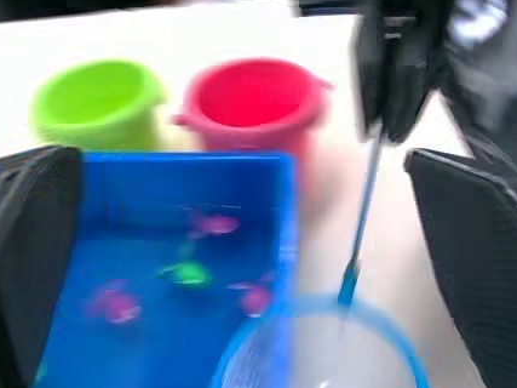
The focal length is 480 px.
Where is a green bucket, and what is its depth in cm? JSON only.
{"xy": [115, 121], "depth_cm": 36.2}
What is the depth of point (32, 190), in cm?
7.0
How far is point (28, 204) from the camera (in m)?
0.07
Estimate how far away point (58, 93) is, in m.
0.42
